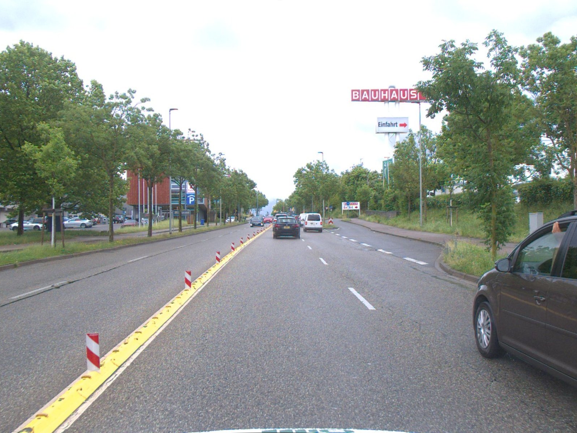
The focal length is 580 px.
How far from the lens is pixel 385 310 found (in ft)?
31.8

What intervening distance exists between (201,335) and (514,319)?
380cm

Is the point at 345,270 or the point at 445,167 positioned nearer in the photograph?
the point at 345,270

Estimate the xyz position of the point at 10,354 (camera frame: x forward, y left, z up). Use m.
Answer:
(6.60, 3.17, -1.50)

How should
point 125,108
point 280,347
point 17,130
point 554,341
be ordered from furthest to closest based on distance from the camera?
point 17,130
point 125,108
point 280,347
point 554,341

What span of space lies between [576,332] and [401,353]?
226 centimetres

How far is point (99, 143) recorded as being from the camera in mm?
30882

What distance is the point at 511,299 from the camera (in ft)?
19.4

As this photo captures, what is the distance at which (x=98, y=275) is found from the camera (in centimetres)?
1582

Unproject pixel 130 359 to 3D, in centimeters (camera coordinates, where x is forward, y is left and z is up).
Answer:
(616, 169, -145)

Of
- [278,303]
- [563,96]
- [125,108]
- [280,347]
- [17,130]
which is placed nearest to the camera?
[280,347]

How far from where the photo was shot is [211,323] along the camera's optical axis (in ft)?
27.5

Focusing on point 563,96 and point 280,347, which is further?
point 563,96

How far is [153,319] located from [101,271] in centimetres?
991

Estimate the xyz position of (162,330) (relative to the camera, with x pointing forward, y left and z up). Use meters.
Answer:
(7.74, 1.68, -1.45)

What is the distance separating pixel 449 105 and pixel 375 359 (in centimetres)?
1013

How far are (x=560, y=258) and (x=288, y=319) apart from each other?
14.0 ft

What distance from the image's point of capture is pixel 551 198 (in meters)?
34.8

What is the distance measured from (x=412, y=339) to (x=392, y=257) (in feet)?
50.7

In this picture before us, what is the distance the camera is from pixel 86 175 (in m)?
42.8

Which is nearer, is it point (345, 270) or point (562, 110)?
point (345, 270)

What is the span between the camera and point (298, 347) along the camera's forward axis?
6941 millimetres

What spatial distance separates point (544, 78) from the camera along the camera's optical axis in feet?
78.2
